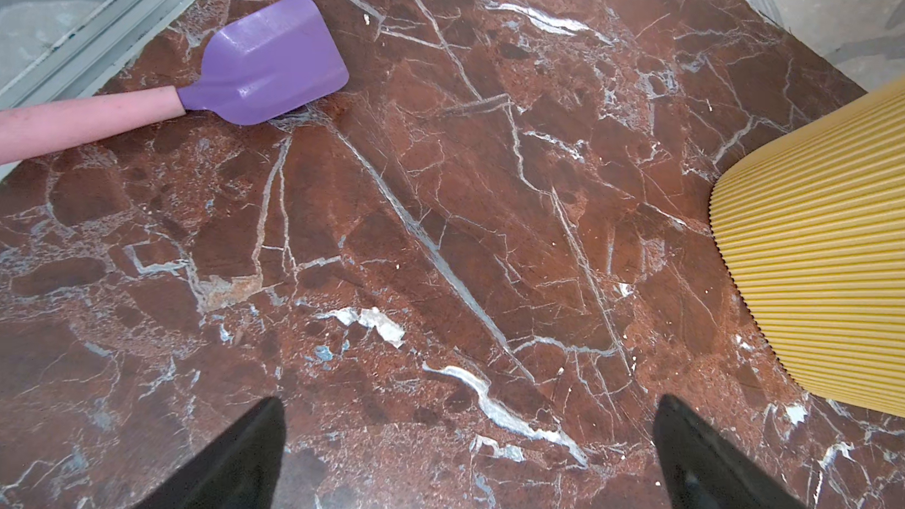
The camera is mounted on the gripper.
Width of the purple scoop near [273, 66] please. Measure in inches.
2.7in
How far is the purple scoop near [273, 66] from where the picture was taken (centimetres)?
24.1cm
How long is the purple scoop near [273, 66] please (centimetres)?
10.0cm
